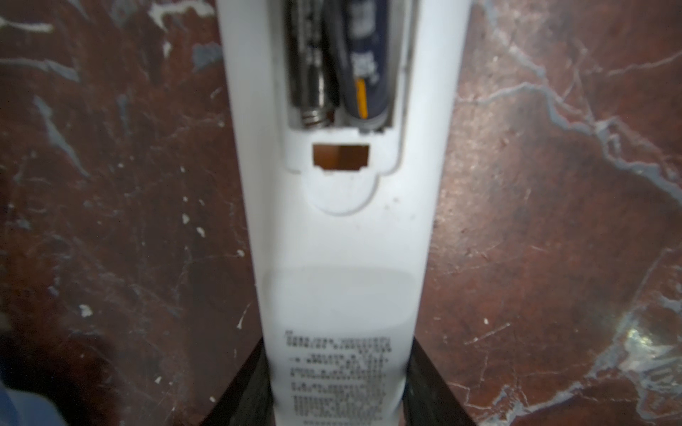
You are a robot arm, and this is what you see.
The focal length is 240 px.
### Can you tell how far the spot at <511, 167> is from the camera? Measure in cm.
Depth: 7.0 cm.

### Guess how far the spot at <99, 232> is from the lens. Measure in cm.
It's roughly 8.3 cm from the lens.

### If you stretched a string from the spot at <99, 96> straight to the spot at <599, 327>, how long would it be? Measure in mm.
Estimated: 181 mm.

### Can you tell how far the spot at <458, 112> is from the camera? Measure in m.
0.065 m, roughly.

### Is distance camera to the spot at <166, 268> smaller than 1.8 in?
no

